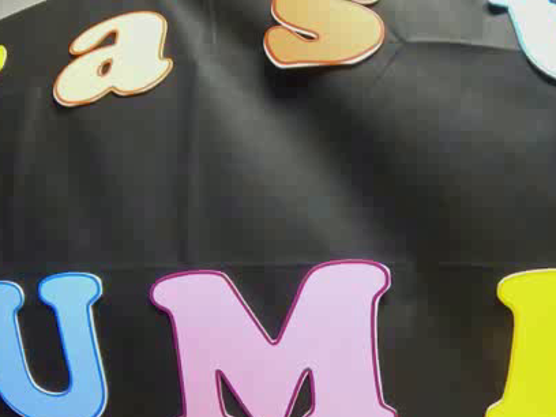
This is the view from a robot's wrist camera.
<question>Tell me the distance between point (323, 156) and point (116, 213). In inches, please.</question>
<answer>They're about 13.4 inches apart.</answer>
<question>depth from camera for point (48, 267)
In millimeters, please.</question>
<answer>Close to 672 millimeters.</answer>
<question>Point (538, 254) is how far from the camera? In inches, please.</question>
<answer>Around 21.5 inches.</answer>
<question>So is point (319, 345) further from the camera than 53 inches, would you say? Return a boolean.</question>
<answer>False</answer>
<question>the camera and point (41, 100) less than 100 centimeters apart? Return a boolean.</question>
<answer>True</answer>
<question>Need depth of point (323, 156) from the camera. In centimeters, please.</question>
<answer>The depth is 64.9 centimeters.</answer>
